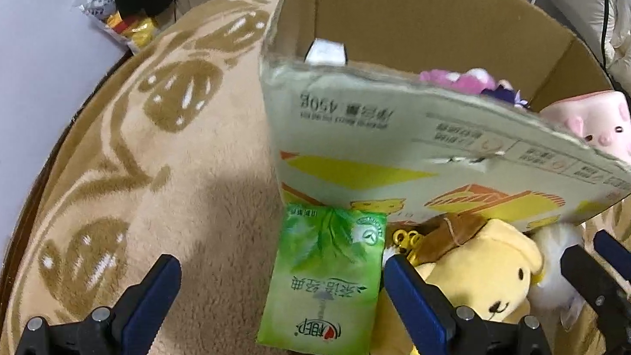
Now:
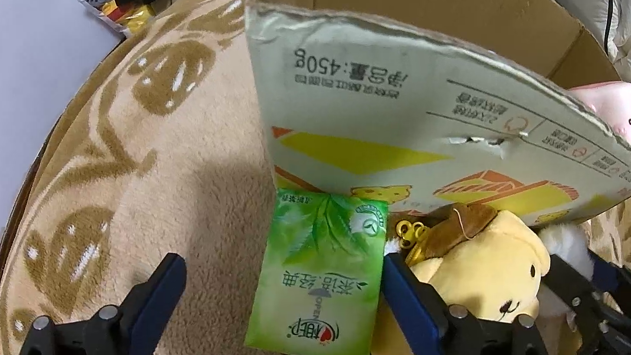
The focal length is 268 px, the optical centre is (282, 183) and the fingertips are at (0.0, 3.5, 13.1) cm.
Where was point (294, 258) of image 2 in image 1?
[301, 265]
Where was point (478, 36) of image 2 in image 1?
[470, 52]
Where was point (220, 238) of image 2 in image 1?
[232, 247]
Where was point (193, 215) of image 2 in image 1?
[206, 227]
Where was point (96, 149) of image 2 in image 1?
[110, 163]
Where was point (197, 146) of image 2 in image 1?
[209, 163]
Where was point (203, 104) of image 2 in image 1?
[212, 122]
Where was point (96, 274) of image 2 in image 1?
[113, 282]
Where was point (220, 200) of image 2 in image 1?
[231, 213]
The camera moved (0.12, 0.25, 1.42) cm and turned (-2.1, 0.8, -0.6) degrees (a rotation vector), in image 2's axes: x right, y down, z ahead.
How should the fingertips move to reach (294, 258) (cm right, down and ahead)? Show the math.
Same point in image 1: (301, 265)
Lens distortion: small
Corrected for the turn = (301, 265) rotated by (2.1, -0.8, 0.6) degrees = (296, 254)
Parallax in y = 254 - 258 = -4 px, too small to triangulate
Depth by eye ≈ 10.9 cm
Right of the camera ≈ 0.5 cm
Down from the camera ≈ 3.2 cm
From the fingertips = (right, down, depth) - fingertips = (0.5, 3.2, 10.9) - (0.0, 3.5, 13.1) = (0.5, -0.3, -2.2) cm
If I closed now, would that point be between the fingertips? yes
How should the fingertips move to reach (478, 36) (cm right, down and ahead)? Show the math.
Same point in image 1: (470, 52)
Lens distortion: too large to triangulate
Depth by eye ≈ 14.6 cm
Right of the camera ≈ 15.5 cm
Down from the camera ≈ -11.6 cm
From the fingertips = (right, down, depth) - fingertips = (15.5, -11.6, 14.6) - (0.0, 3.5, 13.1) = (15.5, -15.1, 1.5) cm
If I closed now, would that point be between the fingertips? no
